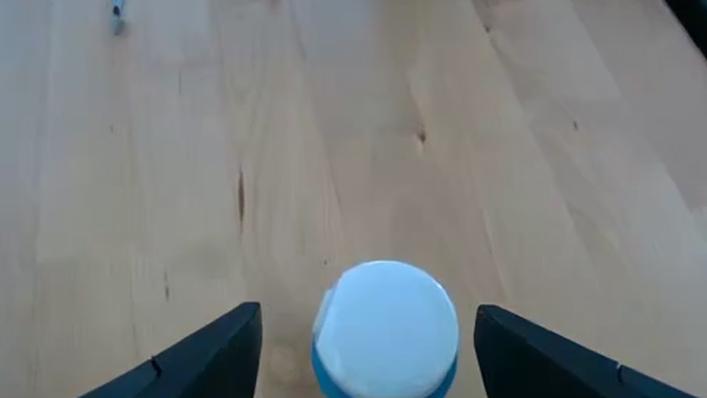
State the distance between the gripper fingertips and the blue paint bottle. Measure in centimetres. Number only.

2.3

